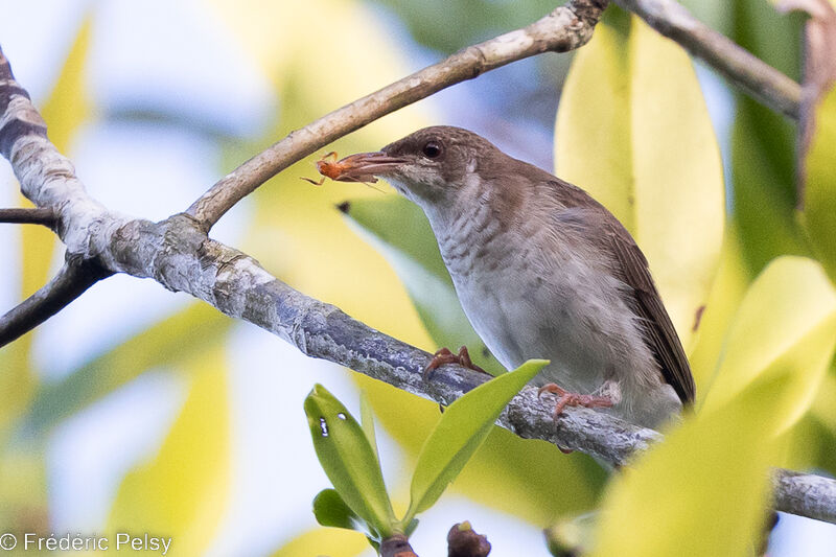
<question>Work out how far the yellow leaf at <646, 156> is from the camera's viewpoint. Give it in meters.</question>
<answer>0.423m</answer>
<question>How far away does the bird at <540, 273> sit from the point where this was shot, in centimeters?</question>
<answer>44.6cm</answer>
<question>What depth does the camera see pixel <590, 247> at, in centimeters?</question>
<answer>46.6cm</answer>
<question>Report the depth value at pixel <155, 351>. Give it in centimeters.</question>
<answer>46.4cm</answer>
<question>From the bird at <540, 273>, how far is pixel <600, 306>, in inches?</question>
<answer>1.1in</answer>
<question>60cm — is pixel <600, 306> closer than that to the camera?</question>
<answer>yes</answer>
